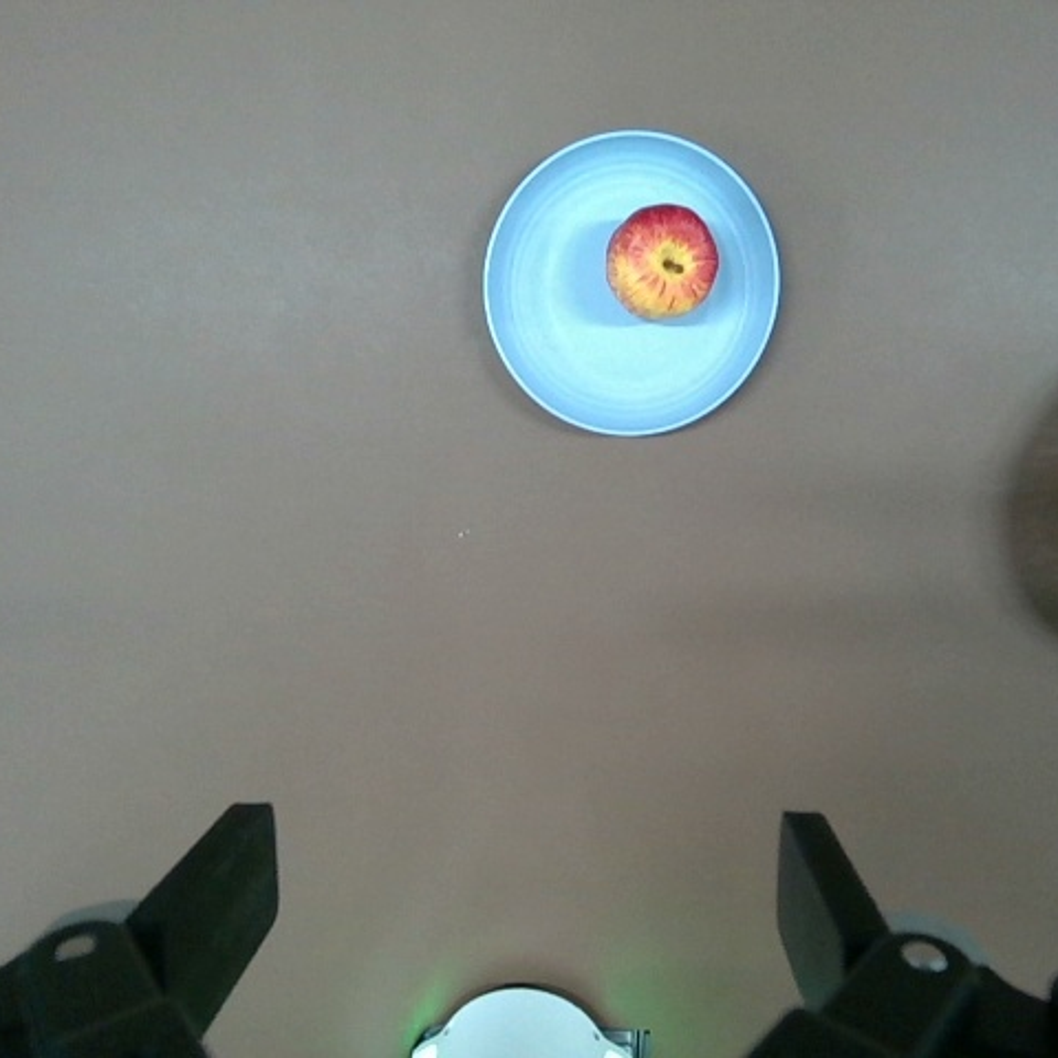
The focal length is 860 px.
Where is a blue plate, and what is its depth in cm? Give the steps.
Pixel: (611, 373)
Edges: (632, 131), (632, 435)
Size in pixels = 435 - 131 = 304 px
True size ~ 20.0 cm
Depth = focal length * true size / size in pixels = 860 * 20.0 / 304 = 56.6 cm
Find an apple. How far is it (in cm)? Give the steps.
Pixel: (660, 258)
Edges: (662, 203), (662, 318)
Size in pixels = 318 - 203 = 115 px
True size ~ 7.0 cm
Depth = focal length * true size / size in pixels = 860 * 7.0 / 115 = 52.3 cm
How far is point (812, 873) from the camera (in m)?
0.127
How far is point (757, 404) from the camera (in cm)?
61.4
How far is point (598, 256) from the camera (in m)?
0.589
